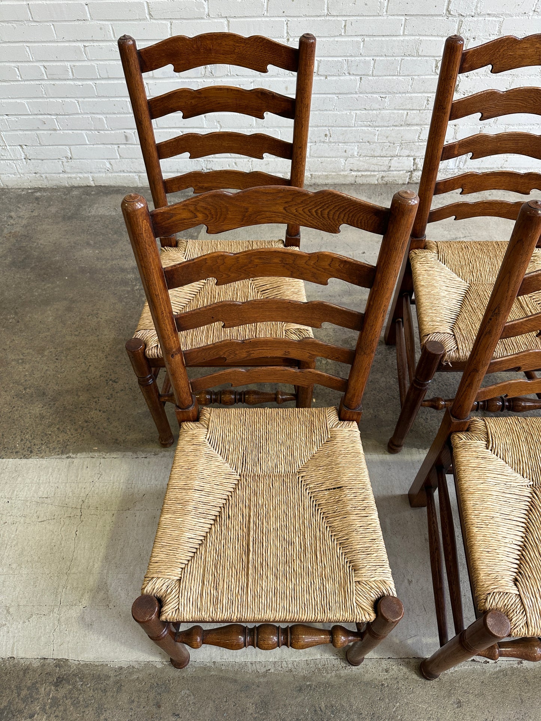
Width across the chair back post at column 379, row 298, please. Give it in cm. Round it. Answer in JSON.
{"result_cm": 4}
